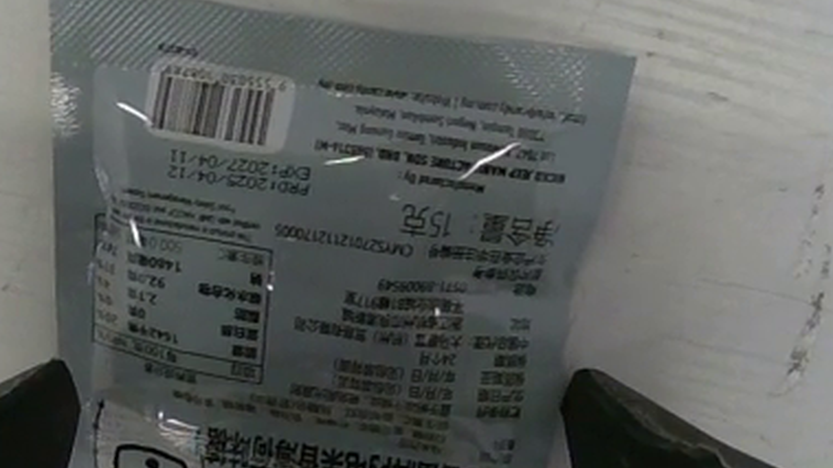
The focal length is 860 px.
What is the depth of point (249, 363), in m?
0.147
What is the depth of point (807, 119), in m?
0.129
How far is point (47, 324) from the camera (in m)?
0.153
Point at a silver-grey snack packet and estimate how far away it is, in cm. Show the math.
Pixel: (326, 220)
Edge pixels: (58, 268), (566, 333)
Size in pixels = √((566 - 58)² + (333 - 268)²) = 512 px
Actual size ≈ 8.7 cm
Depth = focal length · actual size / size in pixels = 860 · 8.7 / 512 = 14.6 cm
